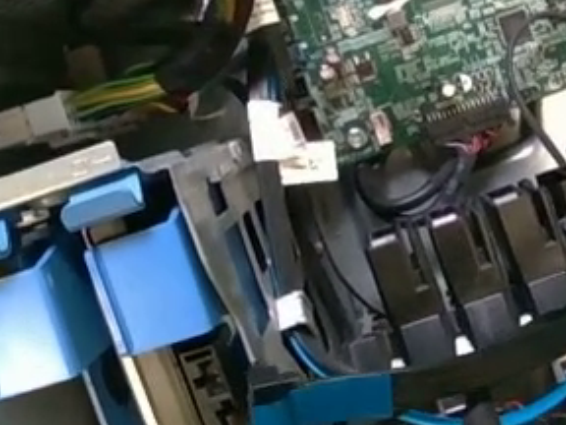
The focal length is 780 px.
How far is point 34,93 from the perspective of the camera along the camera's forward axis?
25.7cm

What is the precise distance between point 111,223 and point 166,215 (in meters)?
0.01

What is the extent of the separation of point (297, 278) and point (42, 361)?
3.31 inches

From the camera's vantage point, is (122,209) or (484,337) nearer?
(122,209)

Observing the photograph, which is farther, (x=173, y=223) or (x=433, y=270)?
(x=433, y=270)

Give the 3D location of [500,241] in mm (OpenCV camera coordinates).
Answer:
(67, 9, 235)

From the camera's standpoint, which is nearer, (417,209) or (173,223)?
(173,223)

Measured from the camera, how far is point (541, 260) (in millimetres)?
230

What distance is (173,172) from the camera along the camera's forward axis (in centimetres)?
17.5

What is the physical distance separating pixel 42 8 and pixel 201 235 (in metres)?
0.11

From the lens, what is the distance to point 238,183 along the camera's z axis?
0.24 metres

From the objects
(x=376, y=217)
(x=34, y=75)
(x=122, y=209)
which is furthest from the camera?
(x=376, y=217)

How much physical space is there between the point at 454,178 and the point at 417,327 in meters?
0.08

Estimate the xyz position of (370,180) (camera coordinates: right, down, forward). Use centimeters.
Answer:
(3.5, -1.3, 30.7)

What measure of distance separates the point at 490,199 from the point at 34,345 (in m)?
0.14

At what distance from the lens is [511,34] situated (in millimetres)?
291

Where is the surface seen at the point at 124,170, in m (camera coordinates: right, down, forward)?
(-0.034, -0.010, 0.176)

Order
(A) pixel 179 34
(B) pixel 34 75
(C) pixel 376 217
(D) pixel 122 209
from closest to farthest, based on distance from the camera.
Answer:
(D) pixel 122 209 → (B) pixel 34 75 → (A) pixel 179 34 → (C) pixel 376 217

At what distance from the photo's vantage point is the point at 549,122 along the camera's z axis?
31.0 centimetres

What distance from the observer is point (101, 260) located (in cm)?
17.9

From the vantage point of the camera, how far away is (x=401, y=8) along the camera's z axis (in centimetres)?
29.5

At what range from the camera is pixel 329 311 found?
29.1 cm

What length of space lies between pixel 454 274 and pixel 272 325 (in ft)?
0.19
